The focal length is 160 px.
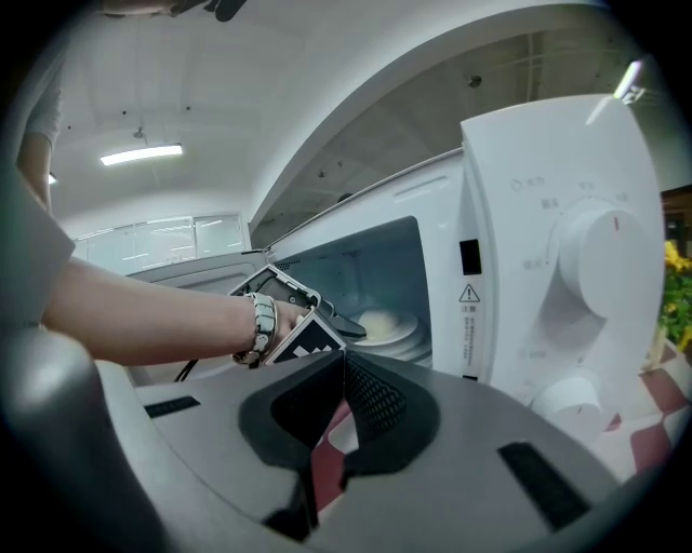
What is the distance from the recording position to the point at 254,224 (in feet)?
10.153

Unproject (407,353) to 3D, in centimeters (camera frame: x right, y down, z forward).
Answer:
(8.7, 11.4, 21.6)

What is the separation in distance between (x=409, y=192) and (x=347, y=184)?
4434 mm

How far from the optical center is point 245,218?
2.899 m

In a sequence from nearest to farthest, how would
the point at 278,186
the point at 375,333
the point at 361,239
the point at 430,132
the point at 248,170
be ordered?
the point at 361,239 → the point at 375,333 → the point at 278,186 → the point at 430,132 → the point at 248,170

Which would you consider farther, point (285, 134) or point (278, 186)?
point (278, 186)

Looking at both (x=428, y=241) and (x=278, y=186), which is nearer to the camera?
(x=428, y=241)

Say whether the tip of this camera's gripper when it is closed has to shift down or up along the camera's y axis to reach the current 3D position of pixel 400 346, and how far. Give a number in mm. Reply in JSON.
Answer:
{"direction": "down", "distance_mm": 57}

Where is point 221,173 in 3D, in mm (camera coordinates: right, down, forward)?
(-2477, -2021, 2431)

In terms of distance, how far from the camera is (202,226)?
245.1 cm

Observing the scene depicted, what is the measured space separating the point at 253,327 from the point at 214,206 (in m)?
3.681

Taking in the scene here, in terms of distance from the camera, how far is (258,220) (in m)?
2.966

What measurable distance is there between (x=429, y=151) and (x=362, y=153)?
1528mm

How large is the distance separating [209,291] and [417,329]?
1.222 feet

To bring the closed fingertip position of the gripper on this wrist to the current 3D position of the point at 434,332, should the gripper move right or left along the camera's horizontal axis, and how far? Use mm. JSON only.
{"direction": "right", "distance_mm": 77}

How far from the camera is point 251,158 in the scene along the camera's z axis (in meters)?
2.450

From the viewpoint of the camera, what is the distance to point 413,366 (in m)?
0.078

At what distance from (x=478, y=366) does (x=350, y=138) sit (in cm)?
335.8

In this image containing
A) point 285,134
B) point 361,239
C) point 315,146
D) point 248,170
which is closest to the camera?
point 361,239

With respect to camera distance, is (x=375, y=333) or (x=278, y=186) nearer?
(x=375, y=333)

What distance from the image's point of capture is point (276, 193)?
212.0cm

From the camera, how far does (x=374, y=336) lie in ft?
0.834

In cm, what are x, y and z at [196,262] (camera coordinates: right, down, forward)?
(-25.5, -2.1, 21.8)

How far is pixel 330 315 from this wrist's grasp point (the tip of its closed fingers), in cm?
9.1

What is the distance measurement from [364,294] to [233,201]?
355.7 centimetres

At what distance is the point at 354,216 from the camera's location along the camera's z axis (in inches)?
5.90

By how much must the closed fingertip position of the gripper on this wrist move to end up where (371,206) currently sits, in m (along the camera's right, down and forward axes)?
(0.028, -0.113, 0.028)
